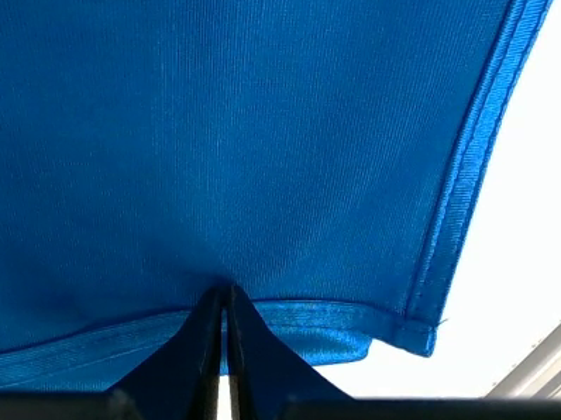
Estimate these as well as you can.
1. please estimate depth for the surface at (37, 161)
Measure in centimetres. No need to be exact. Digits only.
11
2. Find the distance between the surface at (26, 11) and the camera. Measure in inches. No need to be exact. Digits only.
4
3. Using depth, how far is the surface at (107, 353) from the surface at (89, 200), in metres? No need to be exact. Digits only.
0.04
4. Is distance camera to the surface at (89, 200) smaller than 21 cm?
yep
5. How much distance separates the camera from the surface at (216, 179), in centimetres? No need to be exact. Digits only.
12
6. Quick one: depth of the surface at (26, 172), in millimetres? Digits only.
109
